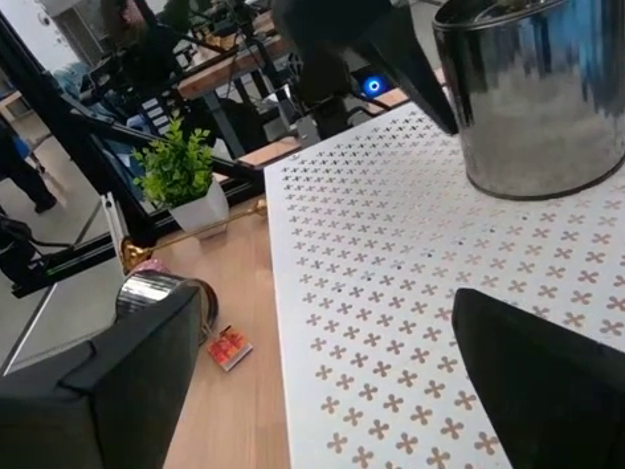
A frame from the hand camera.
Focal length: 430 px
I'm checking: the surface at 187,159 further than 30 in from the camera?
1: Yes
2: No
2

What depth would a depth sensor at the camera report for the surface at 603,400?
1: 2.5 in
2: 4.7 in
1

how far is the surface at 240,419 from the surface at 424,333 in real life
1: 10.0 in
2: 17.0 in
1

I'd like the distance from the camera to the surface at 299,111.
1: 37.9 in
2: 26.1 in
2

